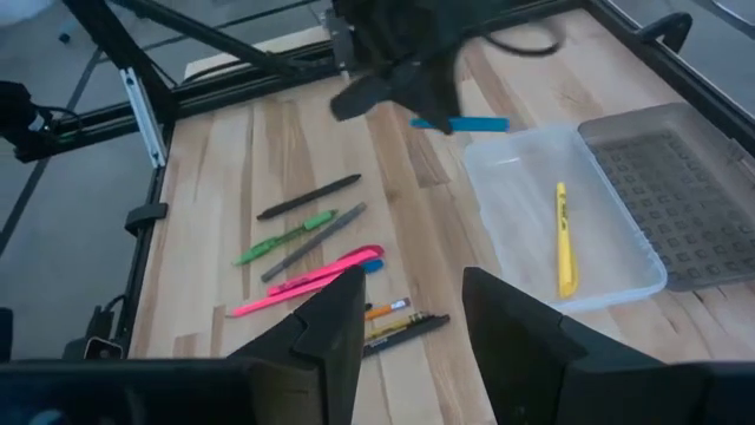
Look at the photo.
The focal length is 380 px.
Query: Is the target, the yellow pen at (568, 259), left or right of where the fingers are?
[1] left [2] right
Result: 2
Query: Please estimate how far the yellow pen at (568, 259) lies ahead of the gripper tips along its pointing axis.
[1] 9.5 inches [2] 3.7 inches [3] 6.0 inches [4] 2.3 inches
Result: 1
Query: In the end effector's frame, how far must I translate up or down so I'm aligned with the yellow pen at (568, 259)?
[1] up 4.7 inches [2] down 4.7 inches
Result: 2
